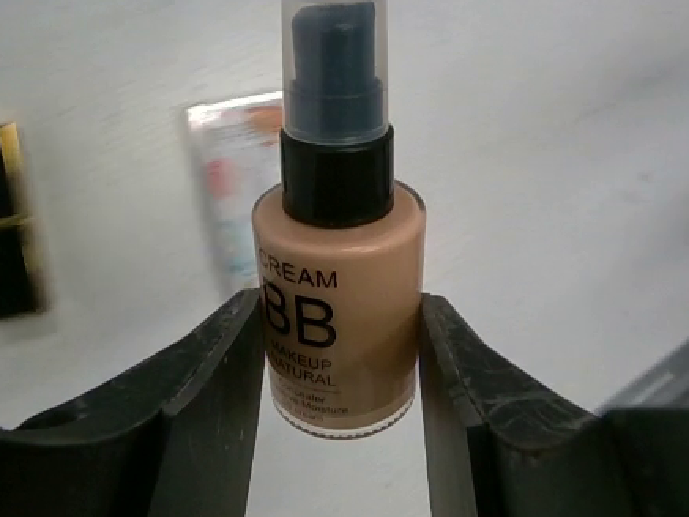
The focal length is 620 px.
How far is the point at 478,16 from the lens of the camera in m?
0.328

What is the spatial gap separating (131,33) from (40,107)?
0.050m

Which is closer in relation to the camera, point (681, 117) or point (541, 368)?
point (541, 368)

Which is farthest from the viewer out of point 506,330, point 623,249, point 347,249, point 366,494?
point 623,249

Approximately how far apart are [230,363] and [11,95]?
20.8 cm

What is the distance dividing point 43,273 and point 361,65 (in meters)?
0.204

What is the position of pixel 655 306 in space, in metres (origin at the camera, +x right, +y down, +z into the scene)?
(0.193, 0.030, 0.378)

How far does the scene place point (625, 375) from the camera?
0.372 meters

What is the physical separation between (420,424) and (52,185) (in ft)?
0.690

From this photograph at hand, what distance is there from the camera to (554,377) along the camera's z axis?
1.160 feet

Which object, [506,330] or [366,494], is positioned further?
[506,330]

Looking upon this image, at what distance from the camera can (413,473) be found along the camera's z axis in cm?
32.6

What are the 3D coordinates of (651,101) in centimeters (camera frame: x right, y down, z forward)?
(19.0, -9.7, 37.1)

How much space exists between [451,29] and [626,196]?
14.8cm

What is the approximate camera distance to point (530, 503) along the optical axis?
5.1 centimetres

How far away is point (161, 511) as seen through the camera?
73 millimetres

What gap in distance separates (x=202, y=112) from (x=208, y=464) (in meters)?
0.216

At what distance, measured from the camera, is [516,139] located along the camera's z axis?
1.112ft

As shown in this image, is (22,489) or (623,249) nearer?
(22,489)

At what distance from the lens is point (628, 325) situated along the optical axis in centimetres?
37.1

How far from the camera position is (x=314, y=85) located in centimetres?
10.8

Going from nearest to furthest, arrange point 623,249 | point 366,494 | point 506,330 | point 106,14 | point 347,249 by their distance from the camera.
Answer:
point 347,249 < point 106,14 < point 366,494 < point 506,330 < point 623,249

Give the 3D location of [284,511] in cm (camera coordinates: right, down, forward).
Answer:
(-2.9, 12.2, 30.3)
